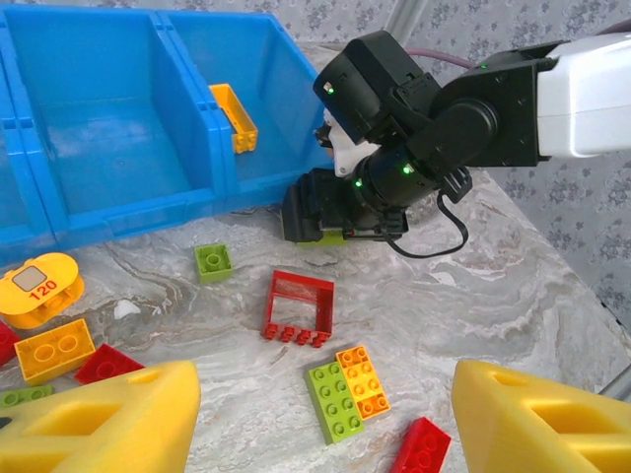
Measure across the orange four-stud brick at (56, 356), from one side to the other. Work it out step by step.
True size ≈ 3.6 cm
Edge pixels: (47, 331), (63, 373)
Size in the image = √((63 − 47)² + (373 − 331)²) = 45 px
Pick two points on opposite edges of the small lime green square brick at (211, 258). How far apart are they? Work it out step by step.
True size ≈ 3.8 cm
Edge pixels: (209, 245), (216, 281)
Size in the image = √((216 − 209)² + (281 − 245)²) = 37 px
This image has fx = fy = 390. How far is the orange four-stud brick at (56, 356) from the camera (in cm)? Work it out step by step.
Depth = focal length × true size ÷ size in the image = 390 × 3.6 ÷ 45 = 31.2 cm
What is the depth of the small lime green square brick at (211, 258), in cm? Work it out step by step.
Depth = focal length × true size ÷ size in the image = 390 × 3.8 ÷ 37 = 40.1 cm
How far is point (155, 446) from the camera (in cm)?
7.1
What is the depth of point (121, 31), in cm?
42.8
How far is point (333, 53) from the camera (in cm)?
72.9
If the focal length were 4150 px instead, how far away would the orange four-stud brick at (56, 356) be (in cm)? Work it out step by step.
Depth = focal length × true size ÷ size in the image = 4150 × 3.6 ÷ 45 = 332.0 cm
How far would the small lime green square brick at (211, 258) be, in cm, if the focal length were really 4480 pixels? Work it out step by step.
Depth = focal length × true size ÷ size in the image = 4480 × 3.8 ÷ 37 = 460.1 cm
